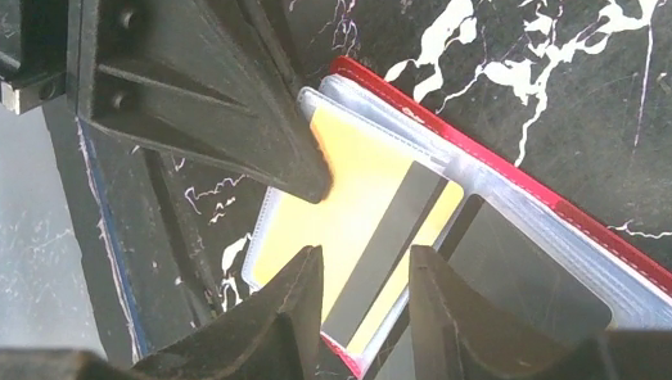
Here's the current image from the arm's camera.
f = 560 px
What's the z-distance of the surface at (152, 301) from the camera?
1. 35.2 centimetres
2. 17.2 centimetres
3. 71.9 centimetres
4. 8.4 centimetres
Answer:
1.
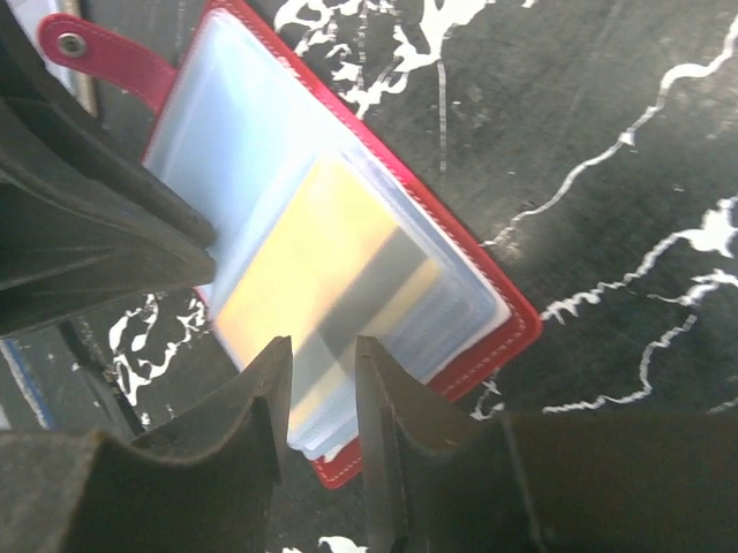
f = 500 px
What's the z-distance of the surface at (514, 187) from the camera?
1. 23.8 centimetres
2. 14.0 centimetres
Answer:
2.
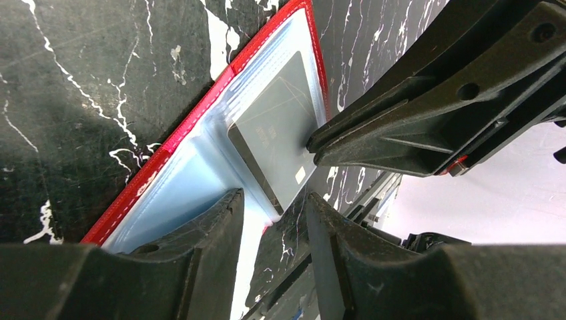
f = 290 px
What's the z-distance of the surface at (271, 49) from the camera?
1. 5.4 centimetres
2. 12.8 centimetres
3. 8.3 centimetres
4. 3.5 centimetres
Answer:
2.
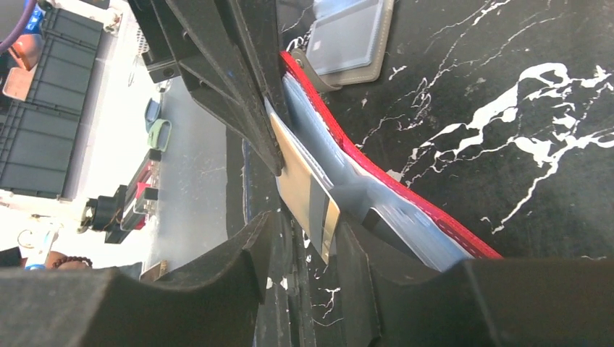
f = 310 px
What's the z-distance of the surface at (405, 81) from the camera?
1. 22.8 centimetres
2. 34.0 centimetres
3. 50.6 centimetres
4. 75.4 centimetres
Answer:
1.
